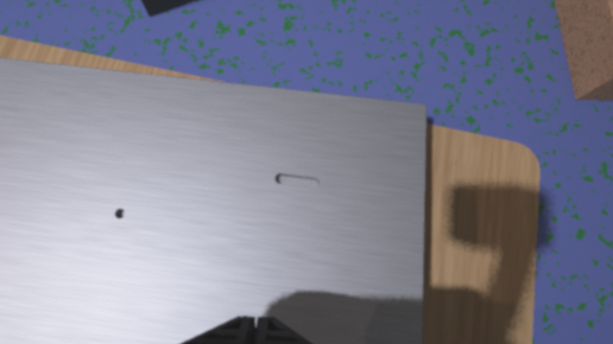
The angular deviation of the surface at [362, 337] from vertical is 90 degrees.
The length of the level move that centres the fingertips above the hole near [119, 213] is 7.4cm.
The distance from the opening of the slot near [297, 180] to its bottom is 0.5cm.
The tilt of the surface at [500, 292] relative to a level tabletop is 0 degrees.
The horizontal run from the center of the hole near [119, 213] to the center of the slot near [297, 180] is 7.7cm.
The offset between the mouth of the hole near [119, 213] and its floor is 0.5cm.
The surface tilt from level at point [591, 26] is 90 degrees.
